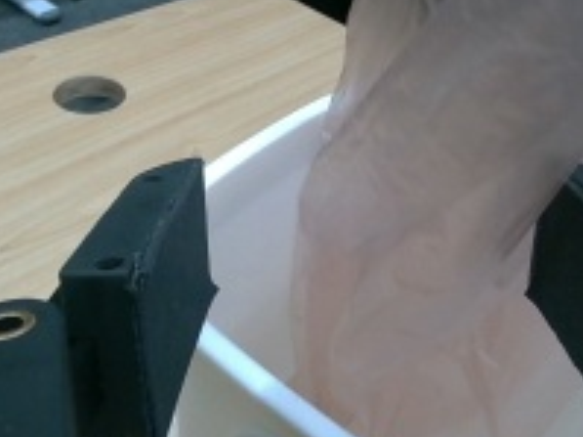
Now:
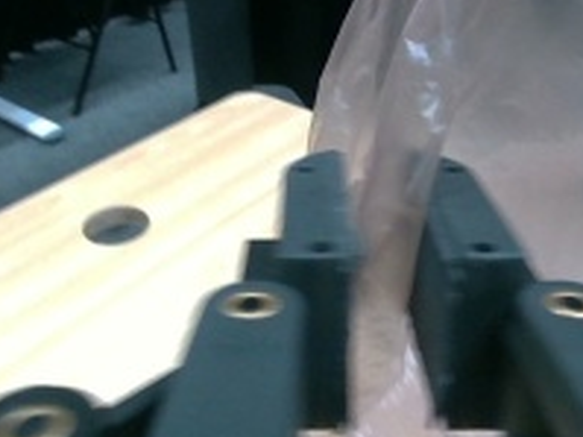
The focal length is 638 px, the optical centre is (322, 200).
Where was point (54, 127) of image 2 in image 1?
[50, 8]
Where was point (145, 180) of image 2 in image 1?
[128, 53]
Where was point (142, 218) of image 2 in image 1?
[118, 91]
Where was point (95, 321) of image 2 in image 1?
[51, 187]
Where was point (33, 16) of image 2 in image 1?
out of view
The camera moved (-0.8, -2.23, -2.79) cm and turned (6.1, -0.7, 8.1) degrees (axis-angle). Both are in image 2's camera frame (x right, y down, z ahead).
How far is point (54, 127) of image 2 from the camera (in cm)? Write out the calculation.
In image 1: (50, 8)
Lens distortion: small
With the camera's turn undone = (50, 8) rotated by (-6.1, 0.7, -8.1) degrees = (46, 119)
Shift in x = 46 - 54 = -8 px, too small to triangulate
Depth ≈ 183.1 cm
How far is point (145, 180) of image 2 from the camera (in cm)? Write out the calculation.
In image 1: (128, 53)
Lens distortion: small
With the camera's turn undone = (128, 53) rotated by (-6.1, 0.7, -8.1) degrees = (126, 151)
Shift in y = 151 - 180 = -29 px
Pixels from centre = 151 - 200 = -49 px
Depth = (focal length × move down - pixels from centre × move ahead) / shift = (638 × (-2.23) - (-49) × (-2.79)) / (-29) = (-1422.74 - 136.71) / (-29) = -1559.45 / (-29) = 53.8 cm
